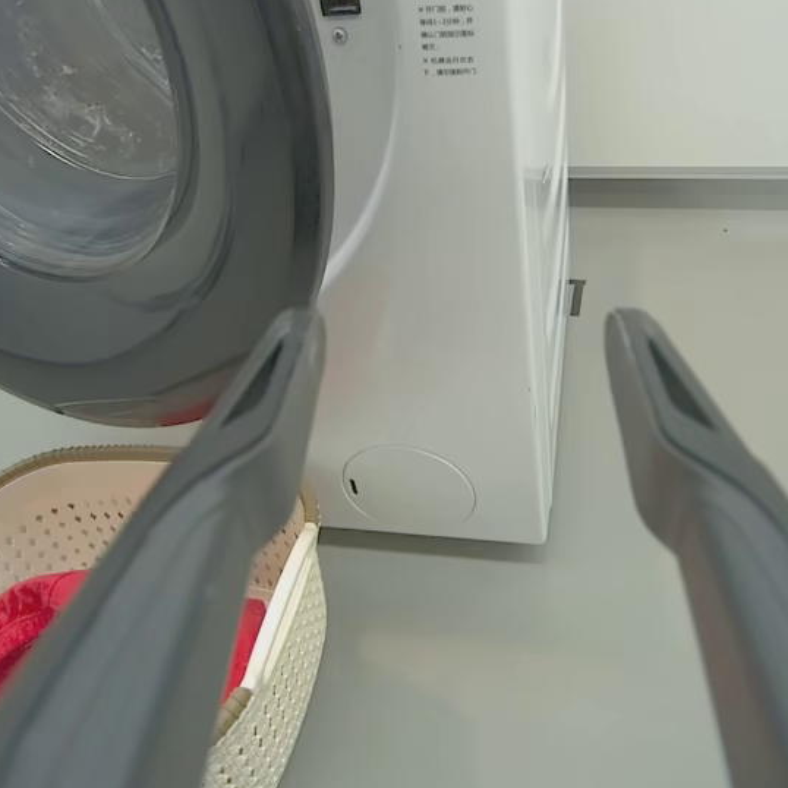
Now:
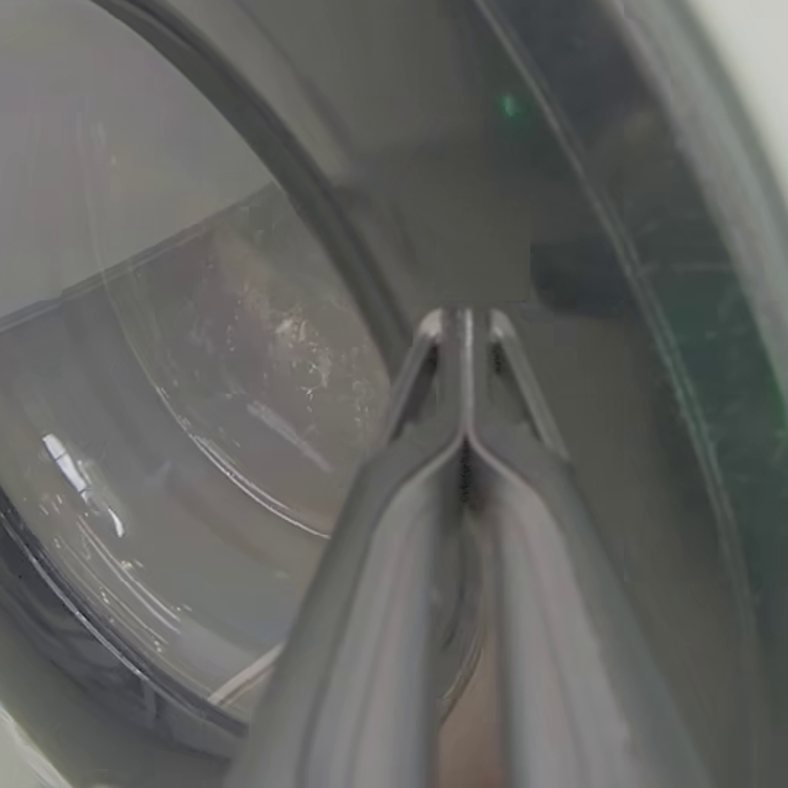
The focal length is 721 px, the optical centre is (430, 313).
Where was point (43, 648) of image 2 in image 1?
out of view
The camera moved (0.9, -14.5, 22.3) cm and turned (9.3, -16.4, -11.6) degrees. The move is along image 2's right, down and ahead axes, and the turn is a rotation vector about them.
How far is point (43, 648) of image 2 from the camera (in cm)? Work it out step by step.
In image 1: out of view, so can't triangulate
Estimated depth ~ 31.0 cm
